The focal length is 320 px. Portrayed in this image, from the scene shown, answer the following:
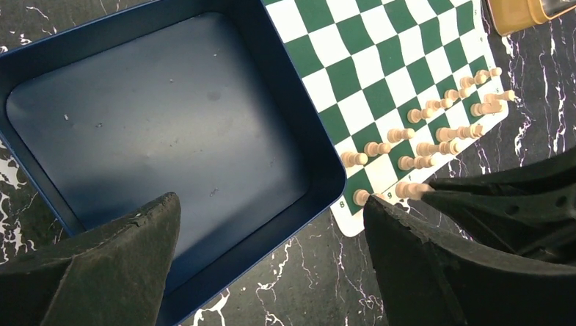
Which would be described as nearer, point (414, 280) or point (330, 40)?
point (414, 280)

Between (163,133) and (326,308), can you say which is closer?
(163,133)

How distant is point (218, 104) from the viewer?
0.877 feet

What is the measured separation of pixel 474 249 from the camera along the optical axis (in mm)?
86

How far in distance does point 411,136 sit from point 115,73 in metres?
0.282

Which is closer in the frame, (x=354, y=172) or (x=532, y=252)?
(x=532, y=252)

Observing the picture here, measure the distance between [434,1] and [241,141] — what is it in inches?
12.24

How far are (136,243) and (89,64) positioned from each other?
18.4 cm

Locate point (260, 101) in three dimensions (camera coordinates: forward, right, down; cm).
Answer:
(28.5, -2.5, -5.5)

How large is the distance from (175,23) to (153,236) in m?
0.201

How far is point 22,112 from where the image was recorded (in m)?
0.204

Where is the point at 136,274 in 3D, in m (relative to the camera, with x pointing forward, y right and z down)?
(0.100, -0.049, 0.036)

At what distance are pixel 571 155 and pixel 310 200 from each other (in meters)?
0.183

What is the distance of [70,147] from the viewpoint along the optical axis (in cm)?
21.7

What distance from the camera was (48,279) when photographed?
60 mm

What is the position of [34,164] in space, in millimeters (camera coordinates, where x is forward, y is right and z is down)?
(199, -166, 1)

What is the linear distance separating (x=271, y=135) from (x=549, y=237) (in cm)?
21.3

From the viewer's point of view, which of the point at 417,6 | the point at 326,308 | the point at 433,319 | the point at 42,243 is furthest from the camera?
the point at 417,6

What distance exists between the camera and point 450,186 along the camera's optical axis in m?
0.277

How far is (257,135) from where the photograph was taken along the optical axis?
0.283 meters

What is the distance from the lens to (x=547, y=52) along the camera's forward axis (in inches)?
20.52

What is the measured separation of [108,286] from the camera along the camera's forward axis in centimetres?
8.3

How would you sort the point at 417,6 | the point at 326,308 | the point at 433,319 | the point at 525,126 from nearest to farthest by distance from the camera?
the point at 433,319
the point at 326,308
the point at 417,6
the point at 525,126
